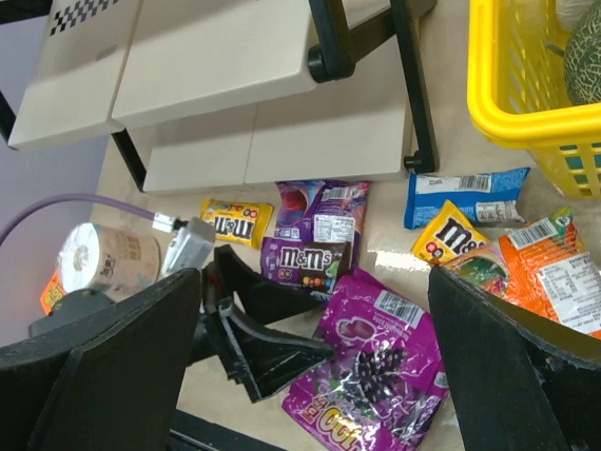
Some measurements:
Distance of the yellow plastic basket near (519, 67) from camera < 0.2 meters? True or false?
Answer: False
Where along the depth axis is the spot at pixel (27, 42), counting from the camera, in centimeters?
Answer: About 77 centimeters
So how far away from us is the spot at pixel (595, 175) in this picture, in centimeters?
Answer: About 28 centimeters
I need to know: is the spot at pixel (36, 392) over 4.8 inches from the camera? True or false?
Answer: False
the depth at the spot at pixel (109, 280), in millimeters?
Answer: About 617 millimeters
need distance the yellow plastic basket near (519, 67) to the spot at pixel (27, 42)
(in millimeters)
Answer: About 854 millimeters
